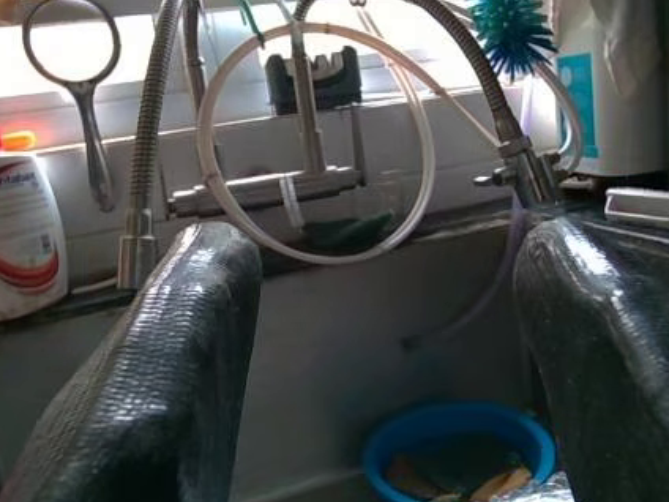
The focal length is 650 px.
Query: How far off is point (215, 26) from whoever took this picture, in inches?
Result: 22.2
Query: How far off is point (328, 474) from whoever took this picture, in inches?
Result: 24.6
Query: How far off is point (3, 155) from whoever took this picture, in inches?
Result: 20.0
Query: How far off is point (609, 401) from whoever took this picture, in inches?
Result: 2.8
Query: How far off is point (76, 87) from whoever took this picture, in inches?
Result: 22.2
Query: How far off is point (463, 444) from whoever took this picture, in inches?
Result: 24.0
